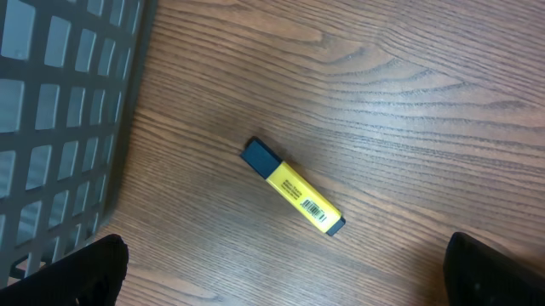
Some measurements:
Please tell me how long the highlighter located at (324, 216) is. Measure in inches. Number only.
4.5
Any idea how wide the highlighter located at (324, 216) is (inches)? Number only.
1.0
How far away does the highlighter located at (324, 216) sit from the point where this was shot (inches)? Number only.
10.0
